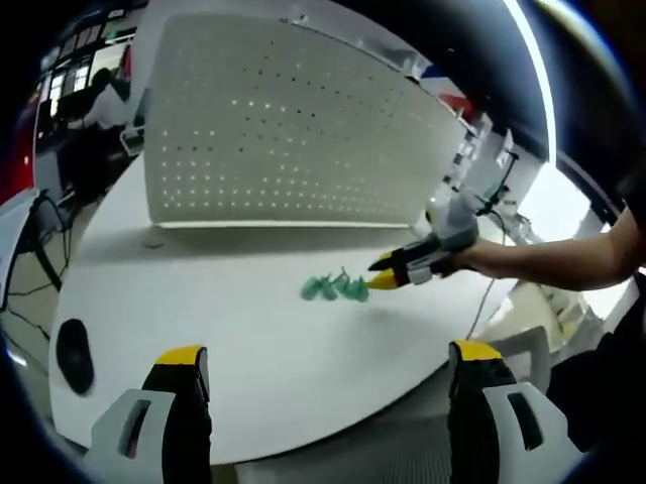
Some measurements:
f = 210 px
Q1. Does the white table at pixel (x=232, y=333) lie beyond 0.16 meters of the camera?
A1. Yes

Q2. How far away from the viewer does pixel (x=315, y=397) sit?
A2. 0.209 meters

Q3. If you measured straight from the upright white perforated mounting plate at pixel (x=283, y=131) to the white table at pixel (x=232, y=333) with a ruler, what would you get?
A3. 0.307 meters

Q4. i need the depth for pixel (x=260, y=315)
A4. 0.275 meters

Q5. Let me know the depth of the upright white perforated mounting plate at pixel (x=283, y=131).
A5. 0.306 meters

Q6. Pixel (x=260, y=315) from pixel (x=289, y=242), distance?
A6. 0.171 meters

